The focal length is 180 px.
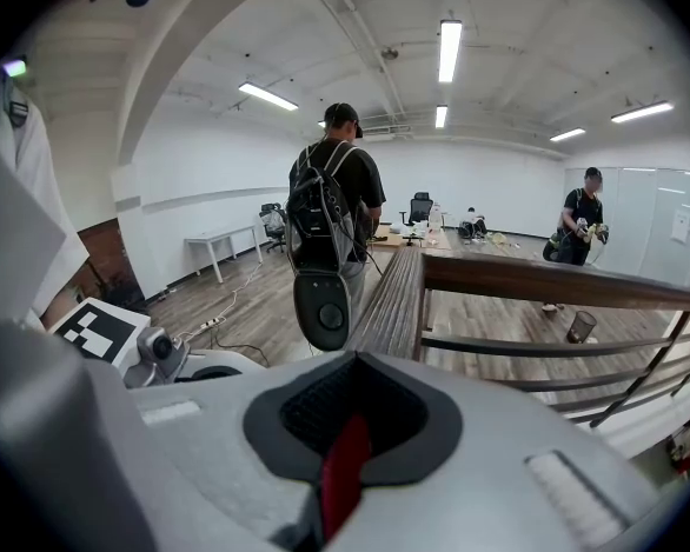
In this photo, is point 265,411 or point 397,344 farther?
point 397,344

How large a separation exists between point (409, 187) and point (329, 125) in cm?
457.1

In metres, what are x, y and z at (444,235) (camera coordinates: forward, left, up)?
(1.360, -0.839, 0.336)

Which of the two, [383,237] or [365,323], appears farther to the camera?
[383,237]

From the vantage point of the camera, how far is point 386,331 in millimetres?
146

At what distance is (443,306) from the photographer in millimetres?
1643

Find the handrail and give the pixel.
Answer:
[399,292]

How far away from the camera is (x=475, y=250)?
2.918 meters

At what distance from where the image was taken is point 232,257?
11.389 ft

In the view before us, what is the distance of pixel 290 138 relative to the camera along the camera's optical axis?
3.962 m

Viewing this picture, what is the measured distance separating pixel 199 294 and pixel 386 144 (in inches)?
223.43

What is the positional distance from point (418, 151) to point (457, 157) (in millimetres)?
1093

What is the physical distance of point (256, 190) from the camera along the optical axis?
359.0cm

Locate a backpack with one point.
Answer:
[334, 205]

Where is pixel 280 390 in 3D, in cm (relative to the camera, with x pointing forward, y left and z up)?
(6.5, 2.7, -4.7)

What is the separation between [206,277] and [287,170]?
330.7 cm

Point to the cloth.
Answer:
(344, 470)

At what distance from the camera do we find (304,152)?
2.573ft

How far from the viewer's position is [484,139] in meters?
3.119

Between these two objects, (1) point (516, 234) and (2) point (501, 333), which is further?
(1) point (516, 234)
